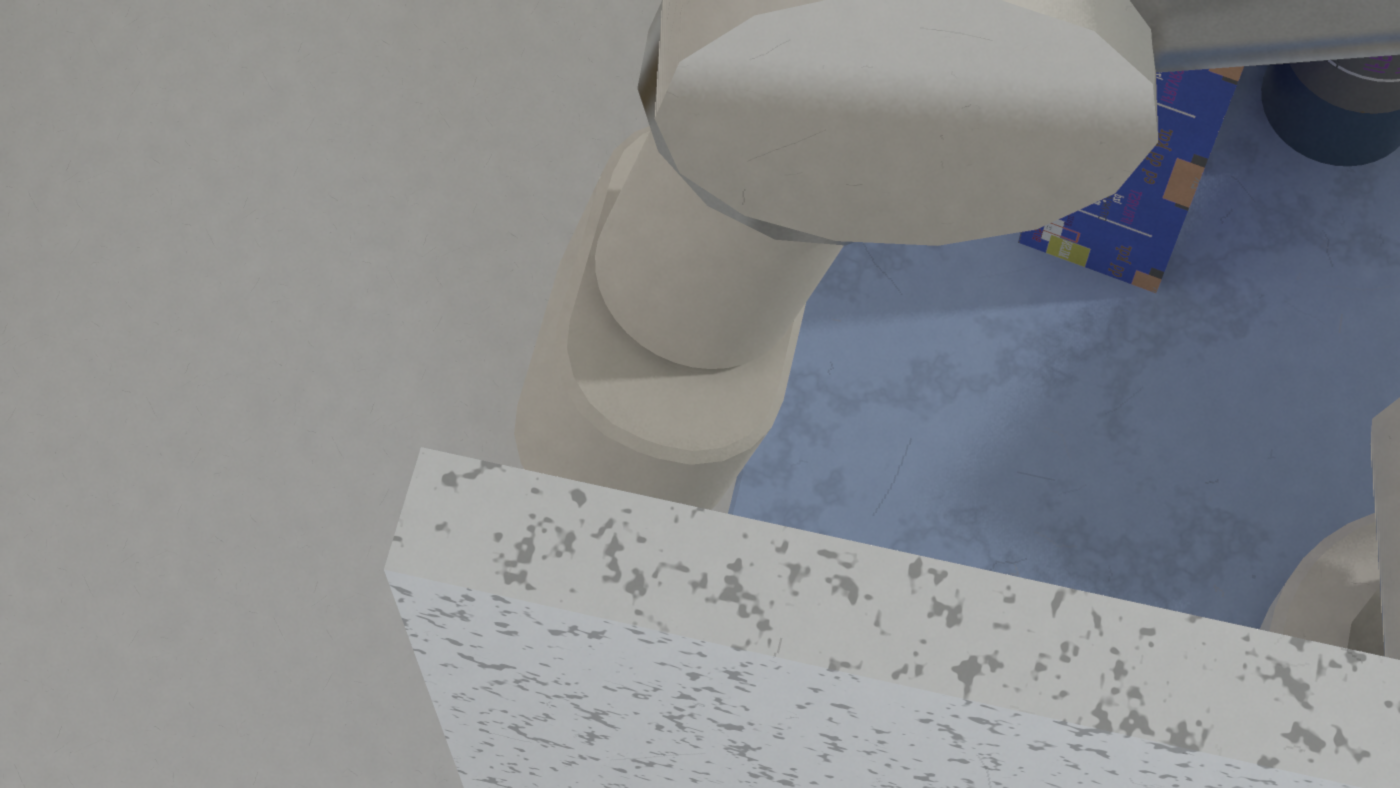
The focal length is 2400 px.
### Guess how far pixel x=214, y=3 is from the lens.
roughly 201.1 cm

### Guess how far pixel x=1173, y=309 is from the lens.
roughly 89.6 cm

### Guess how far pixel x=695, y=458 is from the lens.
roughly 56.7 cm

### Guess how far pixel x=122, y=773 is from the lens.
roughly 174.5 cm

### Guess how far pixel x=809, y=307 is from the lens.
roughly 89.7 cm

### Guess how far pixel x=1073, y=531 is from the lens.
roughly 86.1 cm

